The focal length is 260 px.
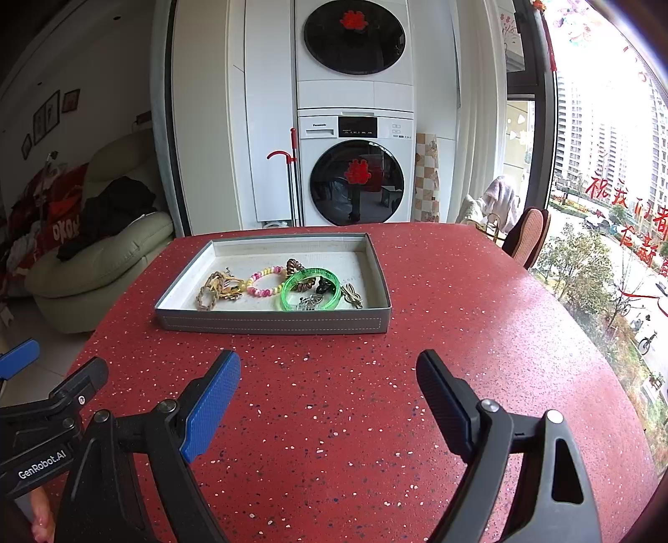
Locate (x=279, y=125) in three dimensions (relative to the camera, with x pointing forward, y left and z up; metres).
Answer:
(1.101, 0.241, 0.806)

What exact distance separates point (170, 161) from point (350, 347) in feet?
3.707

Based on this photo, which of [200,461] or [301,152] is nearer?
[200,461]

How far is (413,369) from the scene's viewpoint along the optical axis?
0.240 metres

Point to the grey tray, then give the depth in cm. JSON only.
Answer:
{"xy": [272, 324], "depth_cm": 27.7}

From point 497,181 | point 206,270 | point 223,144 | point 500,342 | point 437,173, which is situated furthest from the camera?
point 437,173

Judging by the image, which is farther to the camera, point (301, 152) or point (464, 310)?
point (301, 152)

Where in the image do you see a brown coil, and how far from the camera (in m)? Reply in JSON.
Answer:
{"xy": [294, 264], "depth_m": 0.374}

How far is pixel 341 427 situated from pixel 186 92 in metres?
1.213

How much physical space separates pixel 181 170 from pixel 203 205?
0.197m

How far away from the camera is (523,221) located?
654mm

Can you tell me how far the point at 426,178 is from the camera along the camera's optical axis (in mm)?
1288

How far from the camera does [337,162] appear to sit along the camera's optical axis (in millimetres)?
1194

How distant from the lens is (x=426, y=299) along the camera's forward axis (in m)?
0.335

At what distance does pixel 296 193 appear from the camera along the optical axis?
1.094 metres

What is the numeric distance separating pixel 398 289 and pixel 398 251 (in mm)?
121

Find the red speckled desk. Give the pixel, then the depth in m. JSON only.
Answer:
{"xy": [439, 293], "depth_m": 0.346}

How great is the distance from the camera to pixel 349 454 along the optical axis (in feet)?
0.562

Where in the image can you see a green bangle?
(311, 288)

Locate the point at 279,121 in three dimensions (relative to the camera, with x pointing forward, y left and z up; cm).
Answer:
(108.9, 23.6, 82.2)

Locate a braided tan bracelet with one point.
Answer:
[209, 288]

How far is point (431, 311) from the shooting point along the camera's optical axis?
0.313 m
